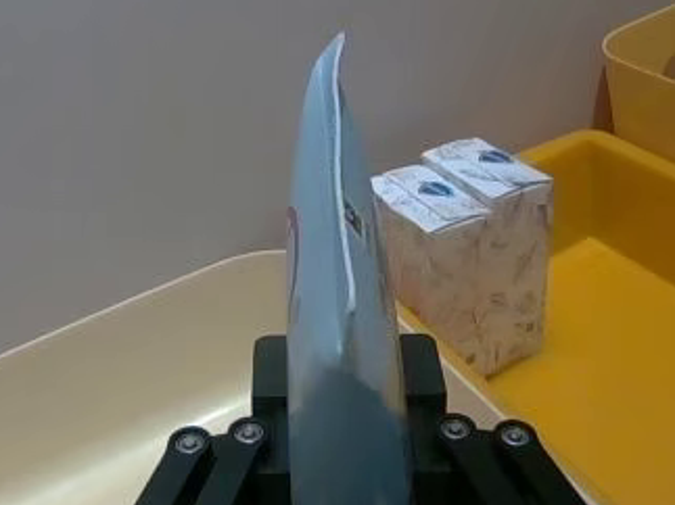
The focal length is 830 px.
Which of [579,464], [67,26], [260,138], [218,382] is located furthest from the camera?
[218,382]

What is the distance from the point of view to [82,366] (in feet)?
1.296

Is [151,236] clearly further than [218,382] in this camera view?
No

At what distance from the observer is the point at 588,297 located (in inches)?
17.87

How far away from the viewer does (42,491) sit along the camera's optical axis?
1.320ft

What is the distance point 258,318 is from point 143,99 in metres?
0.128

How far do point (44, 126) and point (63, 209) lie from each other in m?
0.040

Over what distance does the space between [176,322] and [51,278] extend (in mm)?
65

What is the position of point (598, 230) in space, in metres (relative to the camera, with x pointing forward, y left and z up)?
(0.490, -0.154, 0.013)

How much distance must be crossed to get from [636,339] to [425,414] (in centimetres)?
29.0

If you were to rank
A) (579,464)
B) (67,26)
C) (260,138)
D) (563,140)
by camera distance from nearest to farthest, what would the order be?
(67,26) → (579,464) → (260,138) → (563,140)

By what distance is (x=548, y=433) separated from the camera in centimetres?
38.3

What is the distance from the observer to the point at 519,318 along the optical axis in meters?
0.404

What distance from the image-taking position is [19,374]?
38.2 cm

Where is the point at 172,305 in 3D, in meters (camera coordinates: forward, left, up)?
(0.404, 0.081, -0.026)

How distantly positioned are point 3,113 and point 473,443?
25.7 centimetres

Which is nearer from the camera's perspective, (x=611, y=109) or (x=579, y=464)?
(x=579, y=464)

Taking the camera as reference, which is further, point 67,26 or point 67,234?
point 67,234

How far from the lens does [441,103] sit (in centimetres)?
43.2

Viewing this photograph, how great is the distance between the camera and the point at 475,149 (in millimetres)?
405

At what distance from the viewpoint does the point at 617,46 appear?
1.518 ft

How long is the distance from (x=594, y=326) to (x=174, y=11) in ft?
0.866

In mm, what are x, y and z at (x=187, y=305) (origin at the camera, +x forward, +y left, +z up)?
(408, 74, -26)
